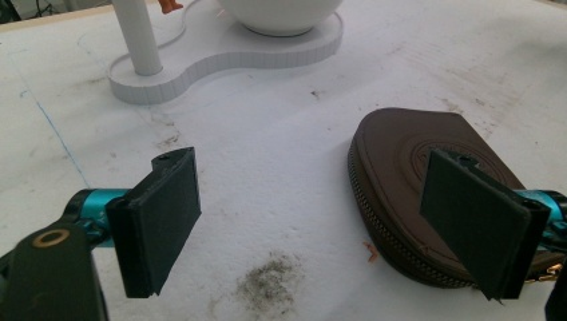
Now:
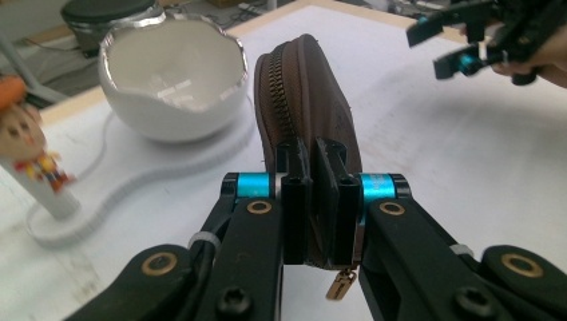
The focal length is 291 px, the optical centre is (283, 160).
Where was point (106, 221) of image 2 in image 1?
[187, 90]
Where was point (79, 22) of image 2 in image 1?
out of view
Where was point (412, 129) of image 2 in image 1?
[516, 69]
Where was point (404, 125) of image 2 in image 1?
[506, 64]
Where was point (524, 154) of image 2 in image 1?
out of view
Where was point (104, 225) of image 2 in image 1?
[185, 93]
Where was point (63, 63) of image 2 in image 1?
hidden
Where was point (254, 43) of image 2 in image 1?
out of view
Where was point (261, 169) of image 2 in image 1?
[351, 74]
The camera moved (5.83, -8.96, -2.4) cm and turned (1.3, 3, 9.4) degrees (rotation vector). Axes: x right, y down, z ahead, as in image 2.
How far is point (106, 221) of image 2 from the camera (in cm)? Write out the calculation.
Match in image 1: (187, 90)
Lens distortion: small
Without the rotation = (187, 90) rotated by (-1.3, -3, -9.4) degrees = (160, 114)
Parallax in y = 114 - 221 = -107 px
Pixels from centre = 114 - 160 = -46 px
Depth = (focal length * move down - pixels from centre * move ahead) / parallax = (291 * (-8.96) - (-46) * (-2.4)) / (-107) = (-2607.36 - 110.4) / (-107) = -2717.76 / (-107) = 25.4 cm
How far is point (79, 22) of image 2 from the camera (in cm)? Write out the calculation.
Match in image 1: out of view, so can't triangulate
Estimated depth ≈ 94.1 cm
